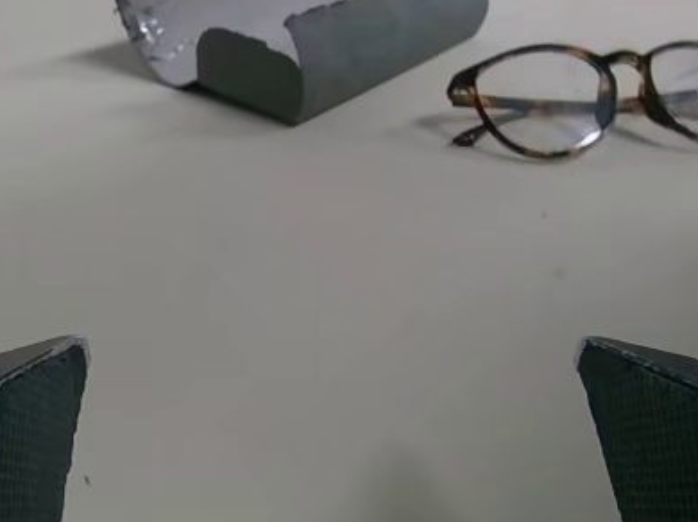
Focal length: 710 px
Prompt: Of the spot at pixel (500, 154) and the spot at pixel (54, 61), is the latter farther from the camera? (Y/N)
Response: Y

Prompt: Please estimate how far the spot at pixel (500, 154) lies from the spot at pixel (54, 61). Measure in inches.
Response: It comes to 8.3 in.

Prompt: what's the real distance the spot at pixel (425, 479) to the spot at pixel (337, 81)
Measure in inches.
Response: It's about 7.6 in.

Prompt: depth from camera for the spot at pixel (425, 479)
Measure in inches.
Response: Maybe 5.5 in.

Prompt: Out of the spot at pixel (213, 176) and the spot at pixel (56, 365), which is closer in?
Response: That's the spot at pixel (56, 365).

